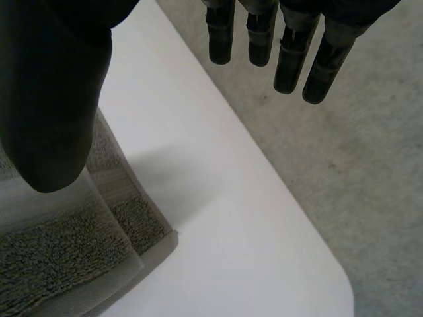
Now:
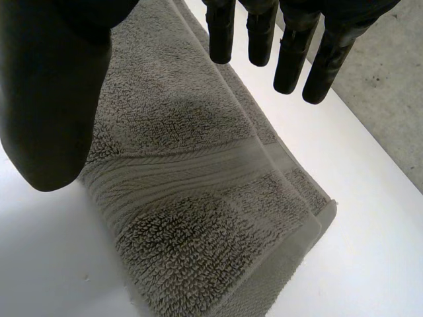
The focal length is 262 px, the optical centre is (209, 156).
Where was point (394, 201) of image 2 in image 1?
[266, 217]
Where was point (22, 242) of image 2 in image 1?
out of view
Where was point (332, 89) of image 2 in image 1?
[227, 103]
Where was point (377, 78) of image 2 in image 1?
[265, 96]
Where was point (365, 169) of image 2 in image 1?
[240, 186]
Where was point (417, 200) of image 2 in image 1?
[292, 212]
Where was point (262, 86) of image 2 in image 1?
[129, 100]
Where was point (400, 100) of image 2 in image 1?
[283, 118]
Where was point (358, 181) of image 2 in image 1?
[227, 200]
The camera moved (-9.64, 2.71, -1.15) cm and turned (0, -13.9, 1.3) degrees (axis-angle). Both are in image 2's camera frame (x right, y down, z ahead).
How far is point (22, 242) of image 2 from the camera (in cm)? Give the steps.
Same point in image 1: out of view, so can't triangulate
Estimated depth ~ 11.6 cm
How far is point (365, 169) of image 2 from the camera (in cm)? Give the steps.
Same point in image 1: (240, 186)
Lens distortion: small
With the camera's turn undone = (240, 186) rotated by (0, 13.9, -1.3) degrees = (308, 186)
Disparity in x = 308 - 365 = -57 px
Pixels from centre = 308 - 209 = 99 px
Depth = (focal length * move right - pixels from centre * move ahead) / disparity = (262 * (-9.64) - 99 * (-1.15)) / (-57) = (-2525.68 - (-113.85)) / (-57) = -2411.83 / (-57) = 42.3 cm
